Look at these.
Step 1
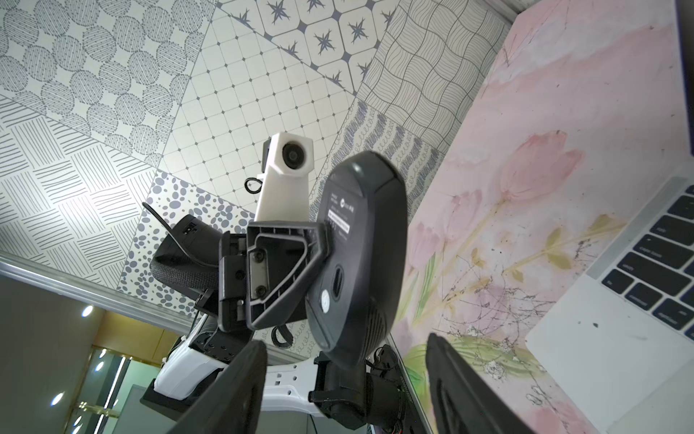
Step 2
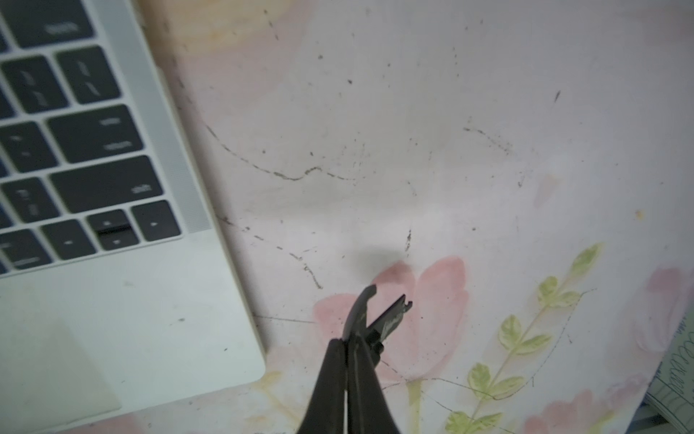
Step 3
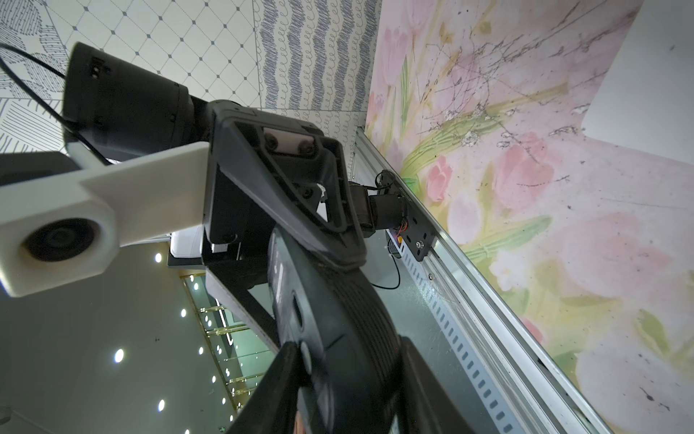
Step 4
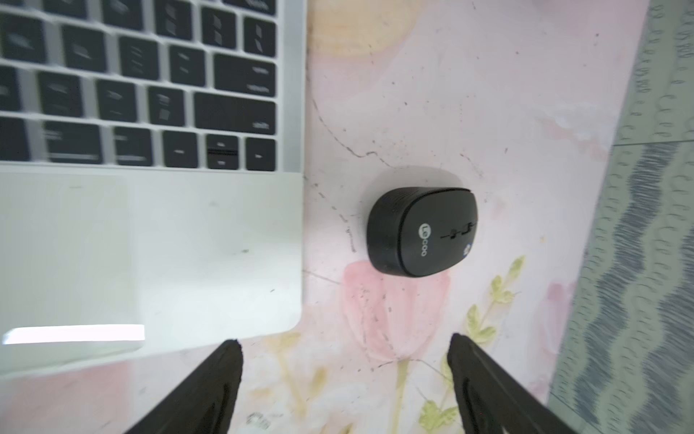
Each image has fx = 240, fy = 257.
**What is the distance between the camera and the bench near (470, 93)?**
19.4 cm

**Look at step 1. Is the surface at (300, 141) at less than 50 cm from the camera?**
Yes

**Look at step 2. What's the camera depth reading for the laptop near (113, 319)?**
12.5 cm

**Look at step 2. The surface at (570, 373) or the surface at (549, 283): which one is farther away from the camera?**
The surface at (570, 373)

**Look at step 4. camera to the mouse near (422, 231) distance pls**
16.1 cm

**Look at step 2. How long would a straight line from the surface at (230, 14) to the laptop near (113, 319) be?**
14.9 cm

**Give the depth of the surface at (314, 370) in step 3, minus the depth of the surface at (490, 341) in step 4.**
-17.0 cm

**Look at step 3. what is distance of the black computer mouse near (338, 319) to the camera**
7.6 cm

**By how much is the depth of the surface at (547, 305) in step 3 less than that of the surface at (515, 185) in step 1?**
14.1 cm

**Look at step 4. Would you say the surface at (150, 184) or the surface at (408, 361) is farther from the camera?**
The surface at (408, 361)

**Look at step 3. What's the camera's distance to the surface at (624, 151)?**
17.4 cm

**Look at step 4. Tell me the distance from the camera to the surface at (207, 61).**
12.3 cm

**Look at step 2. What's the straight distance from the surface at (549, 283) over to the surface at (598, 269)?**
3.9 cm

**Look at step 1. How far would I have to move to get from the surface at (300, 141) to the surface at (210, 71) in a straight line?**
46.3 cm

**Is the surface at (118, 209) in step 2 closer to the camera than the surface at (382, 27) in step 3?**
Yes

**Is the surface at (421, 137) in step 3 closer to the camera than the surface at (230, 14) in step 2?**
No

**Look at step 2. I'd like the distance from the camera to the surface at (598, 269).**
17.4 cm

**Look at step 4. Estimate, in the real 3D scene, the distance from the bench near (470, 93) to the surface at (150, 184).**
22.4 cm

